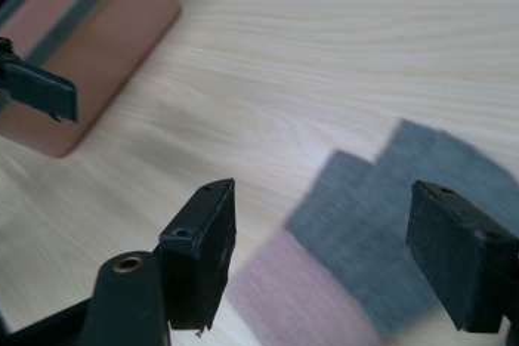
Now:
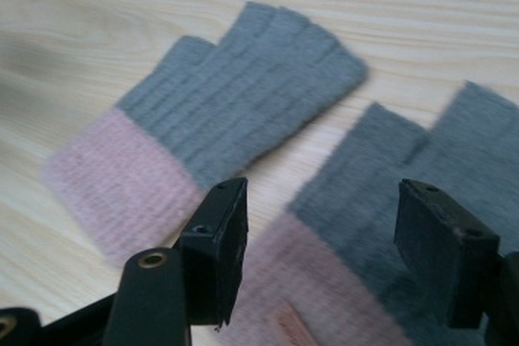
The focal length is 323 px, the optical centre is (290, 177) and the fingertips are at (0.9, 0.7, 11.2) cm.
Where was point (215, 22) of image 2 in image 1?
[365, 134]
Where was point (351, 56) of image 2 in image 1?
out of view
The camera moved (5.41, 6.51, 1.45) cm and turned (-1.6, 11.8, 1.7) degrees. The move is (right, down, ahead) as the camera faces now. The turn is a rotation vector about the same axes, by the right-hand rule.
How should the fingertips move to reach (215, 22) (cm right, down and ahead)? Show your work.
Same point in image 1: (365, 134)
Lens distortion: small
Corrected for the turn = (365, 134) rotated by (1.6, -11.8, -1.7) degrees = (296, 125)
Parallax in y = 125 − 22 = 103 px
Pixels from centre = 125 − 177 = -52 px
Depth = (focal length × move down − pixels from centre × move ahead) ÷ parallax = (323 × 6.51 − (-52) × 1.45) ÷ 103 = (2102.73 − (-75.4)) ÷ 103 = 2178.13 ÷ 103 = 21.1 cm
Right of the camera = (x − centre x) × depth ÷ focal length = (215 − 290) × 21.1 ÷ 323 = -4.9 cm
Down from the camera = (y − centre y) × depth ÷ focal length = (22 − 177) × 21.1 ÷ 323 = -10.1 cm
Offset = (right, down, depth) − fingertips = (-4.9, -10.1, 21.1) − (0.9, 0.7, 11.2) = (-5.8, -10.8, 9.9) cm
Between the fingers? no
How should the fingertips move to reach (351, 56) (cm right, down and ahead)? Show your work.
Same point in image 1: out of view, so can't triangulate
Estimated depth ≈ 16.3 cm
Right of the camera = (x − centre x) × depth ÷ focal length = (351 − 290) × 16.3 ÷ 323 = 3.1 cm
Down from the camera = (y − centre y) × depth ÷ focal length = (56 − 177) × 16.3 ÷ 323 = -6.1 cm
Offset = (right, down, depth) − fingertips = (3.1, -6.1, 16.3) − (0.9, 0.7, 11.2) = (2.2, -6.8, 5.1) cm
Between the fingers? no
